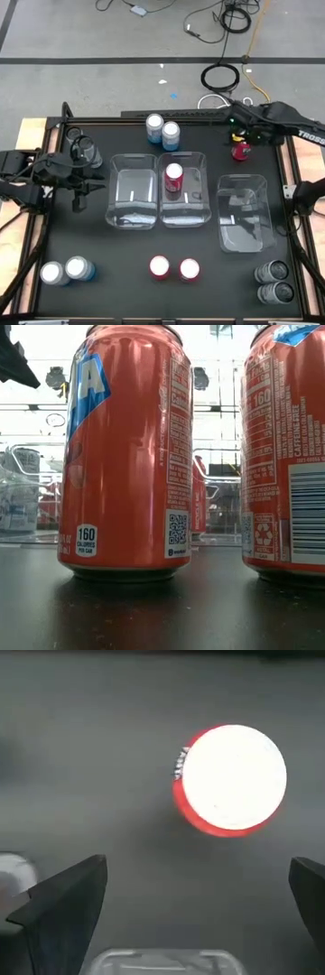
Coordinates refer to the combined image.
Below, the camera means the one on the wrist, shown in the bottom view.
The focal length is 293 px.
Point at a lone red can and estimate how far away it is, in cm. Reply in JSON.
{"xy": [230, 779], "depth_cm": 15.6}
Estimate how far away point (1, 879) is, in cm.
27.5
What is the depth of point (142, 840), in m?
0.278
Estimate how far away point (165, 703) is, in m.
0.278
